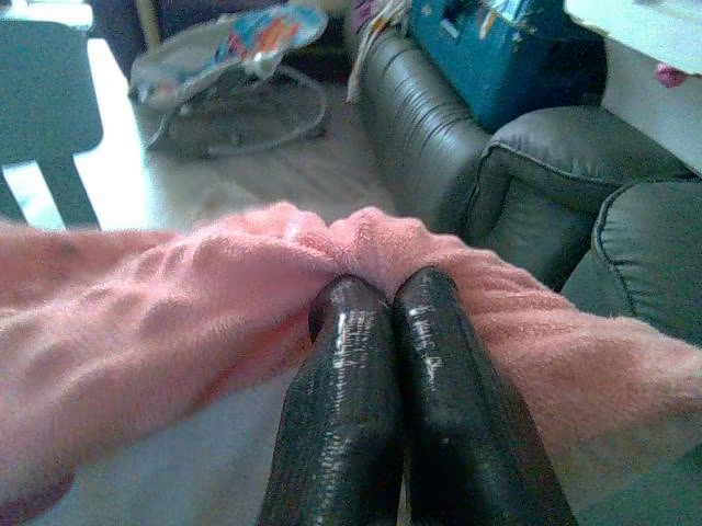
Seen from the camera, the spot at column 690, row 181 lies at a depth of 473 mm.
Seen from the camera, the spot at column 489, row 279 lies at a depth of 107 mm.
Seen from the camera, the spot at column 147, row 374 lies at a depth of 89 mm.
